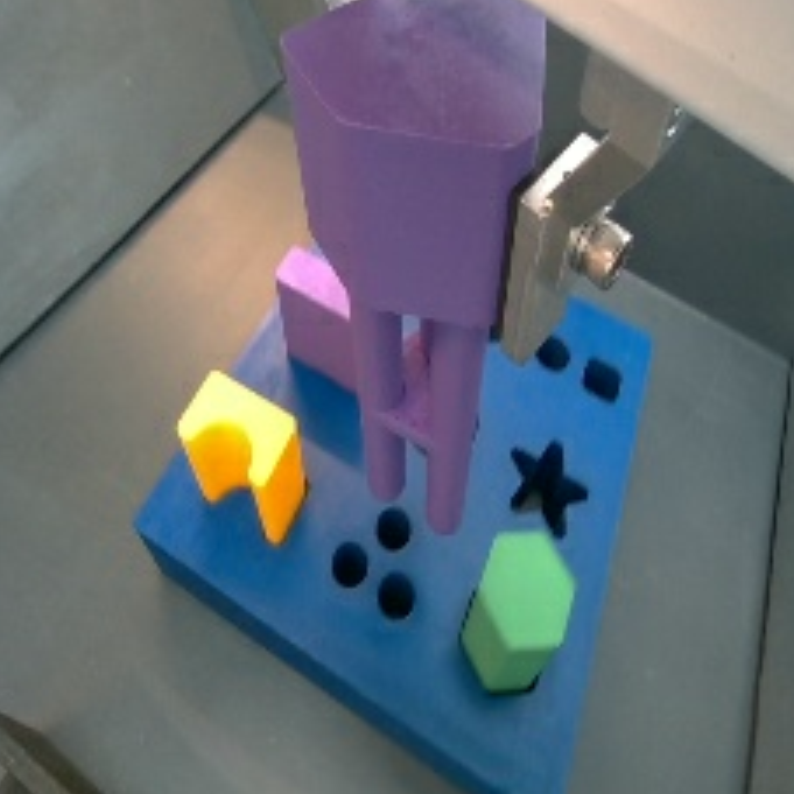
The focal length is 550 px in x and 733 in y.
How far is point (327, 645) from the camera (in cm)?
25.7
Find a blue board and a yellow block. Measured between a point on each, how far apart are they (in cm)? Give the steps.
Blue board: pixel (410, 676), depth ≈ 25.4 cm
Yellow block: pixel (232, 438), depth ≈ 26.1 cm
Difference across the image ≈ 11.9 cm
Depth difference = 26.1 - 25.4 = 0.7 cm
Straight-line distance = √(difference across the image² + depth difference²) = √(11.9² + 0.7²) = 11.9 cm
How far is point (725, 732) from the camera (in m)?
0.300
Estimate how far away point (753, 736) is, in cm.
30.1
